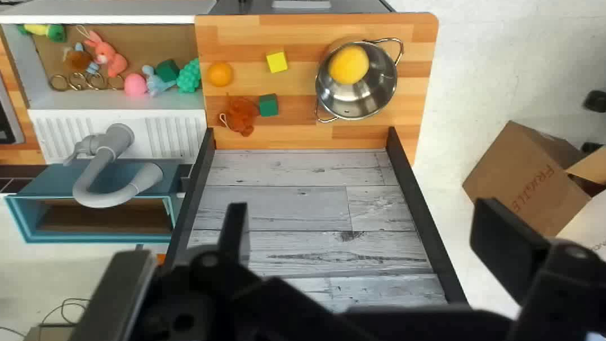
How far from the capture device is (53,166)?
2.420 ft

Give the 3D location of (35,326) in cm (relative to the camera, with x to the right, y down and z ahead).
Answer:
(-128.9, 75.1, 197.0)

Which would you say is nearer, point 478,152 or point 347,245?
point 347,245

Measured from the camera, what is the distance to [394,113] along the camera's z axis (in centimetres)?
74.4

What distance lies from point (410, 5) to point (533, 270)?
1.15 meters

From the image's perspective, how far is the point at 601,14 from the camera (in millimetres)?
1150

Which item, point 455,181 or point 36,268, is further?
point 36,268

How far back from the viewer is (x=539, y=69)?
48.41 inches

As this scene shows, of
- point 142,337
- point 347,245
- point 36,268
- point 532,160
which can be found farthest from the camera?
point 36,268

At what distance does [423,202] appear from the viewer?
57.6 centimetres

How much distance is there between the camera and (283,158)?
75.6 cm

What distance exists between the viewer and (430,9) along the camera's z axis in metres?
1.14

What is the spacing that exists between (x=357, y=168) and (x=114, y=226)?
1.454 feet

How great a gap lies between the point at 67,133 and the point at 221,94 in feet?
1.00

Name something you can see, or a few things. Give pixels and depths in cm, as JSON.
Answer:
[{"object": "plastic orange", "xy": [219, 74], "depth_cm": 68.9}, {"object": "wood-look panel", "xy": [297, 207], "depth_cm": 62.8}, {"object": "white sink", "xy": [111, 11], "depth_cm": 69.4}, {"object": "brown toy", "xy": [241, 115], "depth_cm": 71.8}, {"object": "silver pot", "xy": [382, 92], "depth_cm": 70.5}, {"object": "yellow plush toy", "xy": [349, 64], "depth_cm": 66.7}]

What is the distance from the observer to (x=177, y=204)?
0.70 m

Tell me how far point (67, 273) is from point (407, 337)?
2.05 meters

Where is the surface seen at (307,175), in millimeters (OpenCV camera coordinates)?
(8, 8, 711)
